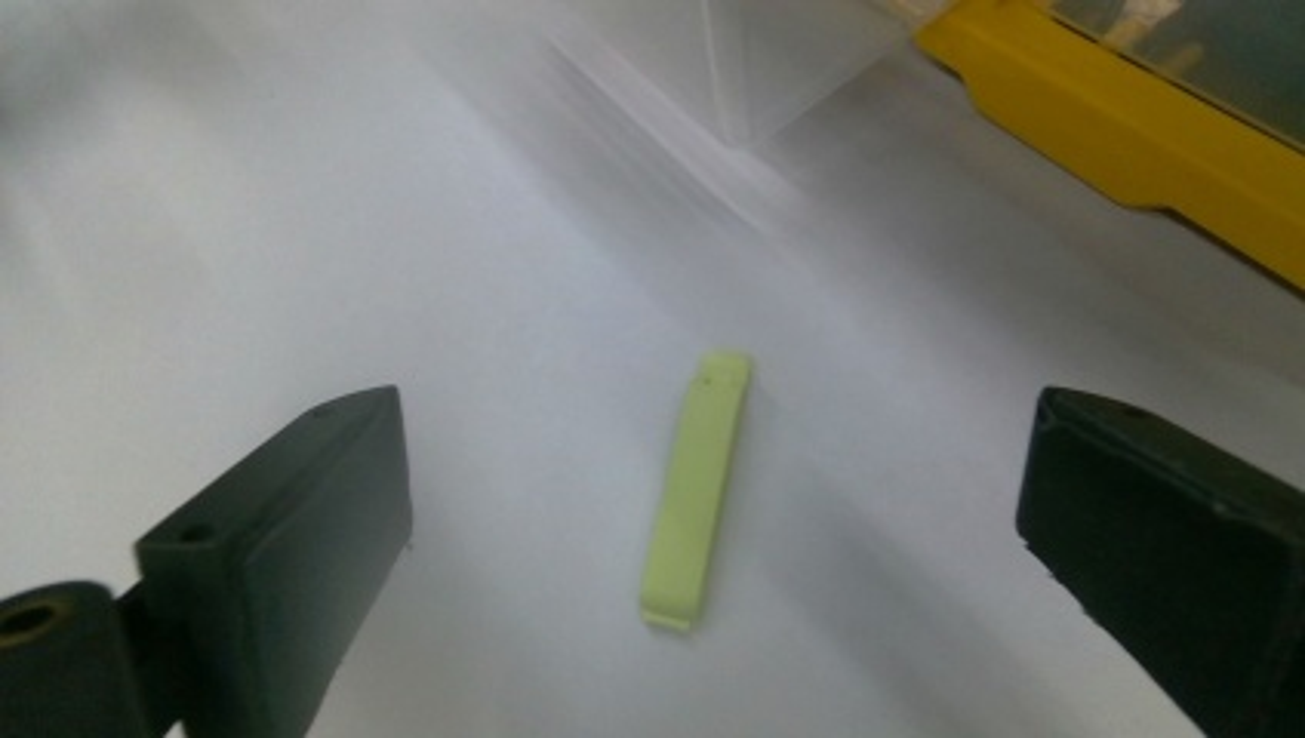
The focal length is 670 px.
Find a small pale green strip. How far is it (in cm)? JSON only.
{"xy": [697, 490], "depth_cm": 15.6}
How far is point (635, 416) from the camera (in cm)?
17.2
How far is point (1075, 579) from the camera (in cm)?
8.3
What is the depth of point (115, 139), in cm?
25.7
